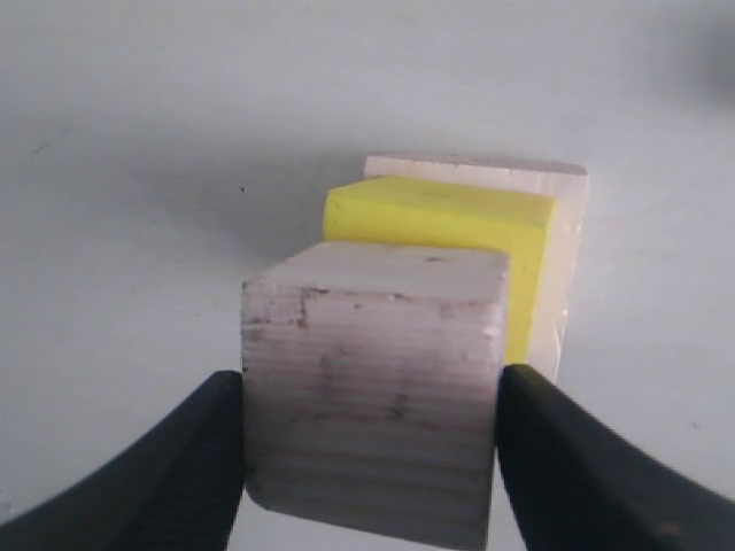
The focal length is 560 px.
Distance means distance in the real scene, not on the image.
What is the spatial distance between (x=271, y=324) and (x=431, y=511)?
4.6 cm

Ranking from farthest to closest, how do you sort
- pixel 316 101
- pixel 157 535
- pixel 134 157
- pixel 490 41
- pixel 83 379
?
pixel 83 379, pixel 134 157, pixel 316 101, pixel 490 41, pixel 157 535

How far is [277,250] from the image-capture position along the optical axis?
0.324m

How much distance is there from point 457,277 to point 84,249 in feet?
1.057

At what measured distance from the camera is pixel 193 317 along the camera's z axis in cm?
35.2

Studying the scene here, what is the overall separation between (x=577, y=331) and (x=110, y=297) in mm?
284

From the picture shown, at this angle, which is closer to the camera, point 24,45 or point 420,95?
point 420,95

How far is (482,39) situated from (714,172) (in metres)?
0.118

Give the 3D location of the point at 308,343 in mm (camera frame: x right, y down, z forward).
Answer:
(-11, 17, 106)

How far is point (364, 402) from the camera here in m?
0.106

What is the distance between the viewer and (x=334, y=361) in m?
0.106

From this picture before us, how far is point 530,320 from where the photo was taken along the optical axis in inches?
5.67

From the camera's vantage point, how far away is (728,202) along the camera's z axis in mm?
250

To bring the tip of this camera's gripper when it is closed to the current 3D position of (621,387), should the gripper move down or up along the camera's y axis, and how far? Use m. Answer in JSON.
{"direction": "down", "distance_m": 0.032}

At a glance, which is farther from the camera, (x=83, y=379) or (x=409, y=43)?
(x=83, y=379)

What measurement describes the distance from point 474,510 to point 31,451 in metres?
0.428

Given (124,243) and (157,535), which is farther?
(124,243)

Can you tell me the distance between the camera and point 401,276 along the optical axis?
0.116 meters

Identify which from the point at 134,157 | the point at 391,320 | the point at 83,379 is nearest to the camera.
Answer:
the point at 391,320

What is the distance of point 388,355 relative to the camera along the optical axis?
0.103 m

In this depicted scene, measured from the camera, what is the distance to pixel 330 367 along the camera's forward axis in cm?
10.6

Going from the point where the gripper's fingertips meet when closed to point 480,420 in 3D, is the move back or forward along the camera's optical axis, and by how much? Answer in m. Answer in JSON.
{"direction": "back", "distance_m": 0.018}

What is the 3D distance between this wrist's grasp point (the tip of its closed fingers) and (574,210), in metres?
0.111

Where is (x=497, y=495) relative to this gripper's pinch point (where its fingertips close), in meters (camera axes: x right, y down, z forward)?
(0.070, 0.098, 0.190)

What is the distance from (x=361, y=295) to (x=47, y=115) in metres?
0.333

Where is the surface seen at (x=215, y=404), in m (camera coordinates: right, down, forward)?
(-0.027, 0.027, 0.100)

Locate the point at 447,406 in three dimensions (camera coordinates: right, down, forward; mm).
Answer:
(15, 28, 103)
